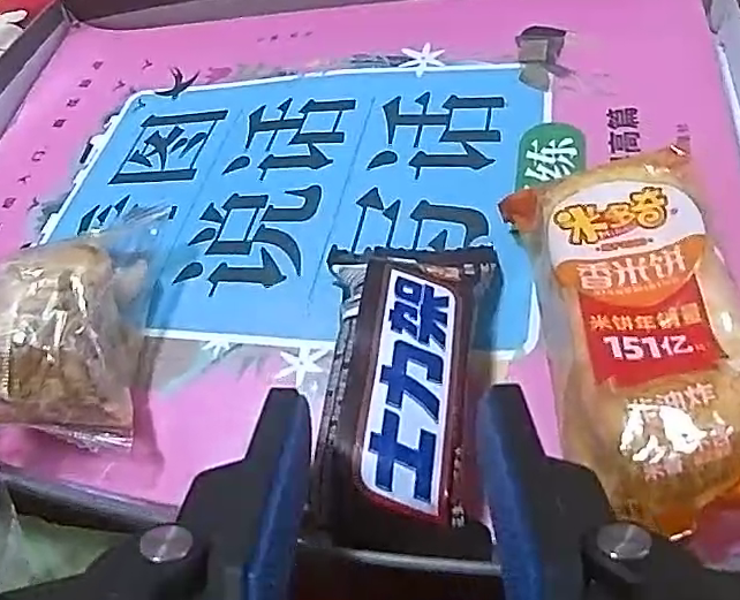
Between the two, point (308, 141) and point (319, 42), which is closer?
point (308, 141)

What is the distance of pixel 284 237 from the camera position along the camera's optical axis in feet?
0.652

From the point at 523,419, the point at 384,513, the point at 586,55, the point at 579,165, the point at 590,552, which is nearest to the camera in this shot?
the point at 590,552

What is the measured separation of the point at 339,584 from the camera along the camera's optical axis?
11.9 cm

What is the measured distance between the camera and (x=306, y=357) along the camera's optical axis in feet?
0.566

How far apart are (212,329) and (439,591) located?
0.099 m

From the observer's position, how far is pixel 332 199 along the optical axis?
20.4 cm

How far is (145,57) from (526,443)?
0.254 m

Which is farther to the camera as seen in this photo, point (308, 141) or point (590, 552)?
point (308, 141)

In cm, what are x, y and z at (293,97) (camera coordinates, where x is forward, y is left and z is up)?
(24.1, 2.7, 7.1)

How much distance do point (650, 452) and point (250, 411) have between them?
0.093 m

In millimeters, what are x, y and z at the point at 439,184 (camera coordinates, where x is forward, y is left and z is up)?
(198, -20, 33)

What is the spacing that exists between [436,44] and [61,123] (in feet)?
0.516

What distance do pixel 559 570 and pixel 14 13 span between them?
15.25 inches

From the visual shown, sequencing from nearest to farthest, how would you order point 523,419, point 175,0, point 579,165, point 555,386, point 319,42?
point 523,419, point 555,386, point 579,165, point 319,42, point 175,0

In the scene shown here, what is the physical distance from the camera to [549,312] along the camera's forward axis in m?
0.150

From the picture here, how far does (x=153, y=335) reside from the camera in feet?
0.617

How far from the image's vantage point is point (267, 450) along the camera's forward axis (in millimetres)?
98

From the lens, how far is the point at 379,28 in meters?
0.257

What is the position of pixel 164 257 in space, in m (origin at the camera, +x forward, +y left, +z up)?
(0.207, 0.062, 0.012)

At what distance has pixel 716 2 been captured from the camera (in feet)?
0.681

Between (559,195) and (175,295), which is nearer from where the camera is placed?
(559,195)

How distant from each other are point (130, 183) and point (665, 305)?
0.181 m
